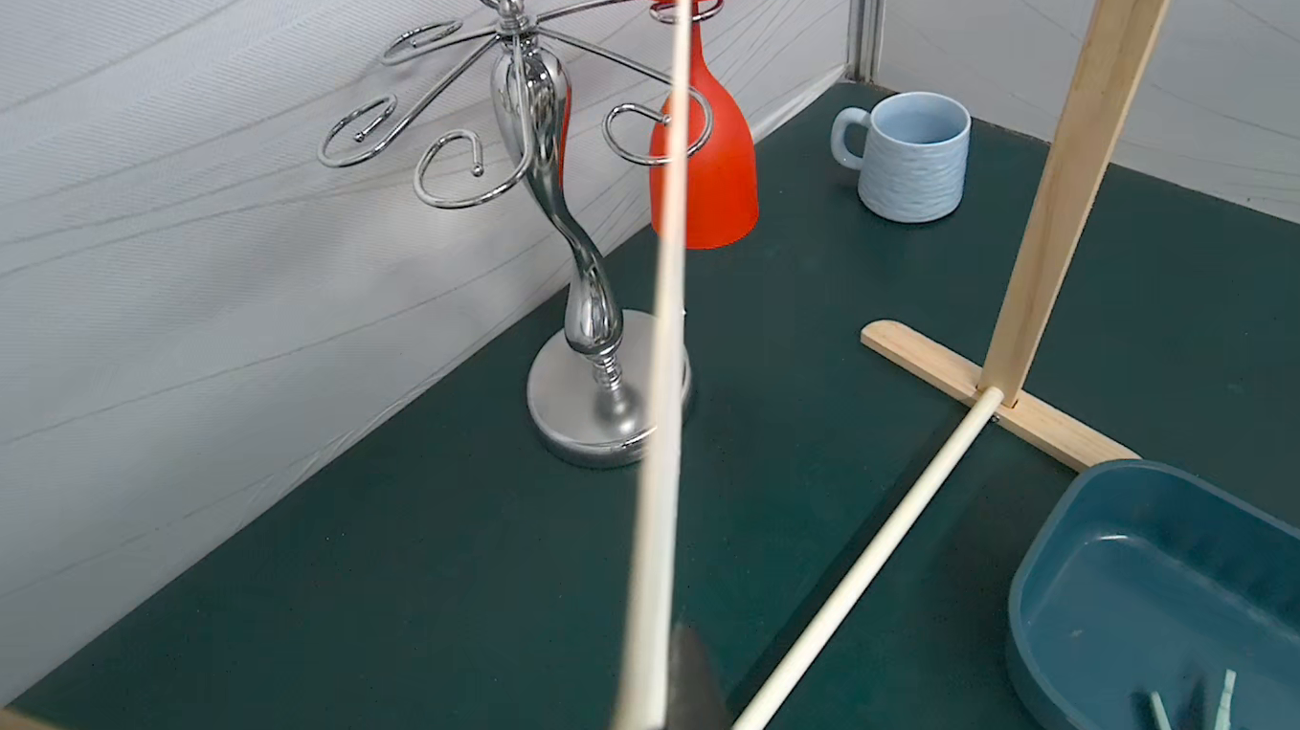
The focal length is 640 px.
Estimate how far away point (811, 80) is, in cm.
83.4
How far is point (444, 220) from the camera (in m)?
0.530
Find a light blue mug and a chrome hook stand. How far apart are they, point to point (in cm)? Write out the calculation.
Light blue mug: at (911, 166), depth ≈ 61.2 cm
Chrome hook stand: at (586, 402), depth ≈ 53.6 cm
Difference across the image ≈ 36.1 cm
Depth difference = 61.2 - 53.6 = 7.6 cm
Total distance = √(difference across the image² + depth difference²) = √(36.1² + 7.6²) = 36.9 cm
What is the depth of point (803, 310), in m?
0.593
